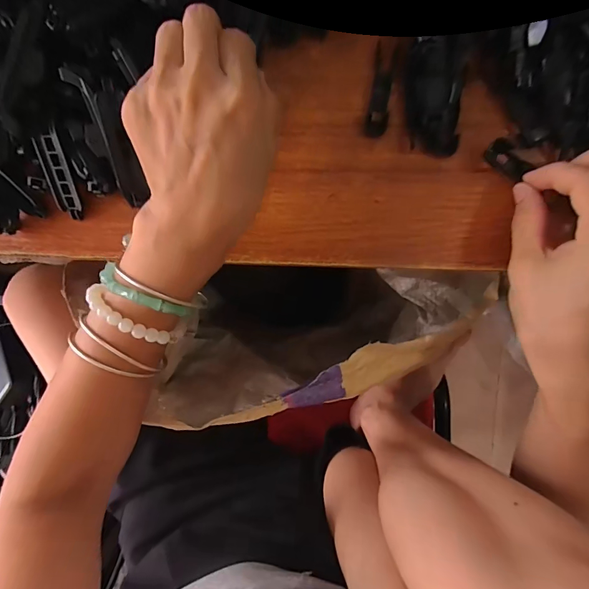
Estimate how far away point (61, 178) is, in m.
0.24
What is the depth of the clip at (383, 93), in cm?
23.4
